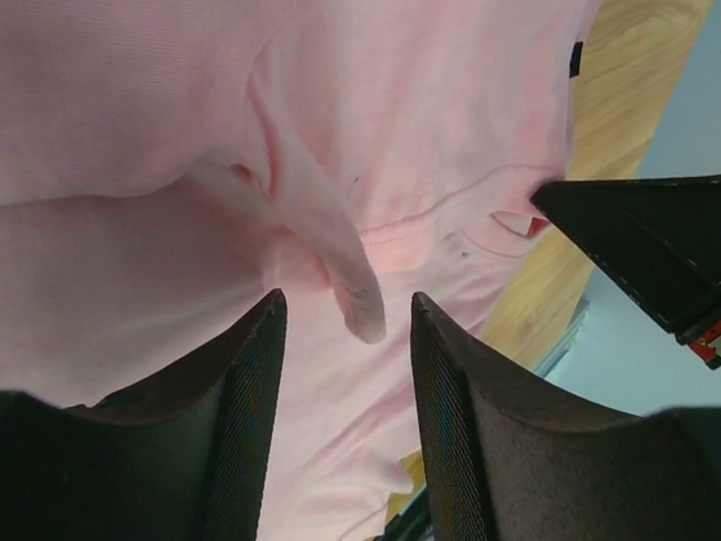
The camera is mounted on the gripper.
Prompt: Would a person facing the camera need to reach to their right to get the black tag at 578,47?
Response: No.

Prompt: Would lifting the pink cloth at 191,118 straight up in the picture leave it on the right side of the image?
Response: No.

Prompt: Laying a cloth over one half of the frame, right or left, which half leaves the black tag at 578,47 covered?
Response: Right.

